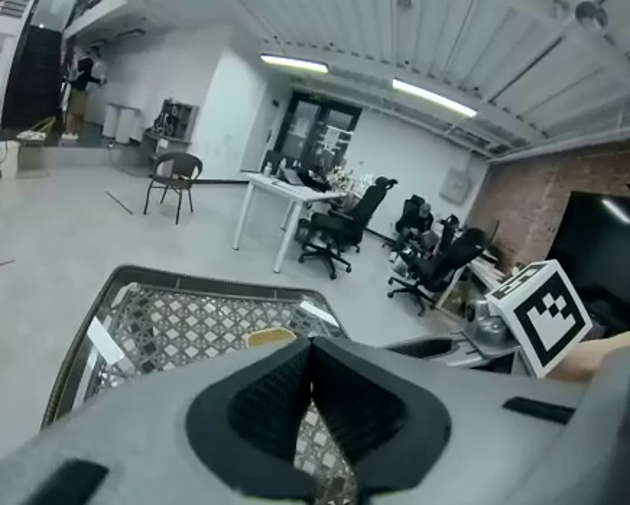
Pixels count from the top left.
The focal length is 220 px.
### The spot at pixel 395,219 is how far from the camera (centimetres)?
447.8

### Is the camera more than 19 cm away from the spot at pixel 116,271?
yes

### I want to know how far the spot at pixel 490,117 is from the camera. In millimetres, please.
2306

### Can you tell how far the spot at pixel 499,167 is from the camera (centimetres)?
329.9

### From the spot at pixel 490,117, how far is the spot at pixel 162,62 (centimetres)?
568.4

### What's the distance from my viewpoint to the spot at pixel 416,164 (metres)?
4.046

